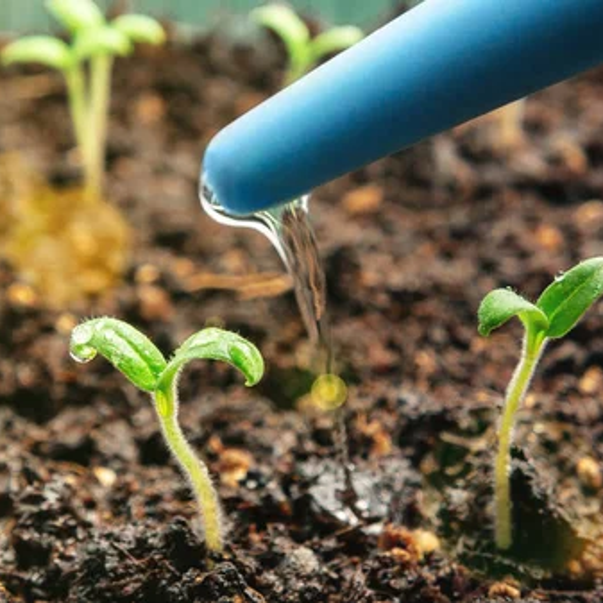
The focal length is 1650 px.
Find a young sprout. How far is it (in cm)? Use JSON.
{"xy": [537, 337], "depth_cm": 26.1}
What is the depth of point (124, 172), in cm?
41.6
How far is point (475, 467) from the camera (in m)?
0.302
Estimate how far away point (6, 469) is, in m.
0.311
